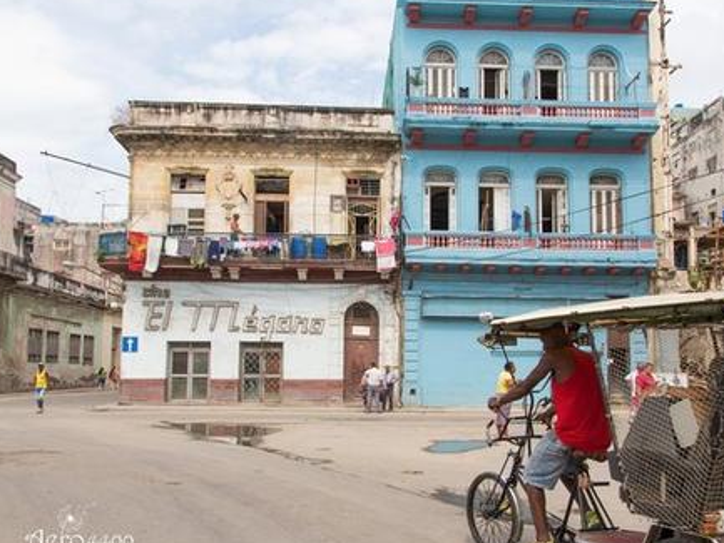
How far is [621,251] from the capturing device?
2596cm

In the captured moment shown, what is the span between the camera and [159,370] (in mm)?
26356

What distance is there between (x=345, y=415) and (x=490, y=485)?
16.5 m

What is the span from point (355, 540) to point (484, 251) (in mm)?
20207

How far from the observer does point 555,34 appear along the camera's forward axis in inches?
1092

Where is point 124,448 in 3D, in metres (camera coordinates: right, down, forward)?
(-4.15, 3.11, 13.21)

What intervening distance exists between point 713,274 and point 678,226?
18.0 m

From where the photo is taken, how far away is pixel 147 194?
27537 mm

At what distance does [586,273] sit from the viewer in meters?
26.2

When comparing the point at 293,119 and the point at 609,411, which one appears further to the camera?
the point at 293,119

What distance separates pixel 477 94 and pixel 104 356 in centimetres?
2956

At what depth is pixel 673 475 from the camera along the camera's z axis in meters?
4.29

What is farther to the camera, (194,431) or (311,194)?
(311,194)

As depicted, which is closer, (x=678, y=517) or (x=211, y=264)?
(x=678, y=517)

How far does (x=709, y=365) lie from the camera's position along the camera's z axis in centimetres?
416

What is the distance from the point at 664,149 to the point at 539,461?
2539 centimetres

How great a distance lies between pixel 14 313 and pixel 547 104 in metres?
25.9

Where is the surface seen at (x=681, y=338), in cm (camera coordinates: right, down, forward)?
(208, 43, 476)

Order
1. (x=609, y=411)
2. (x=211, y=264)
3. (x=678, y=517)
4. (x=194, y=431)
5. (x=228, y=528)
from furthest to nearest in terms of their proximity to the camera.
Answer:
(x=211, y=264)
(x=194, y=431)
(x=228, y=528)
(x=609, y=411)
(x=678, y=517)

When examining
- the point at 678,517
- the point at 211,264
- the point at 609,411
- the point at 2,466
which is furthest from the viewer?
the point at 211,264

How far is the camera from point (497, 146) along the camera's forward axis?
27.1 meters

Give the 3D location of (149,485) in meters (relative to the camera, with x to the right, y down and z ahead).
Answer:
(-2.62, 2.65, 9.29)

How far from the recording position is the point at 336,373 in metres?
26.5
